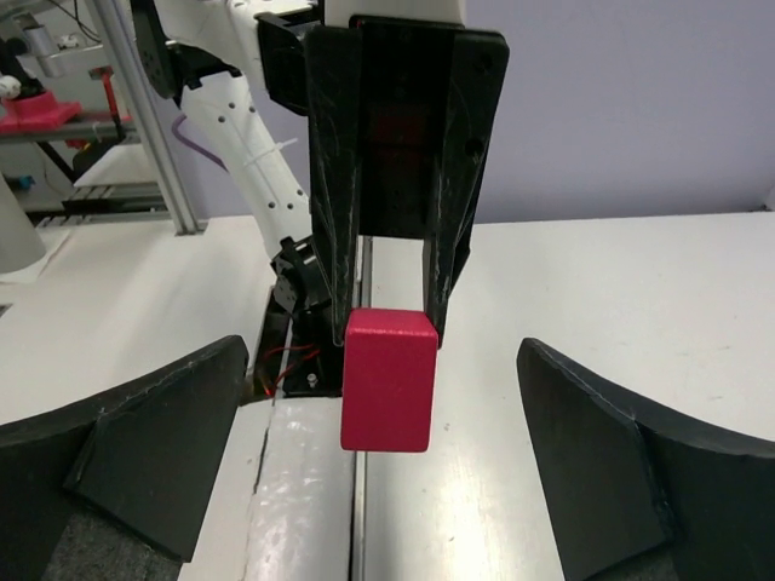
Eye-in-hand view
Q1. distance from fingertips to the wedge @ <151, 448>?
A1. Approx. 71 millimeters

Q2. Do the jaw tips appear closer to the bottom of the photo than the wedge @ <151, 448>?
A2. No

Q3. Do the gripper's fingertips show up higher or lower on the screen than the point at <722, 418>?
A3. Higher

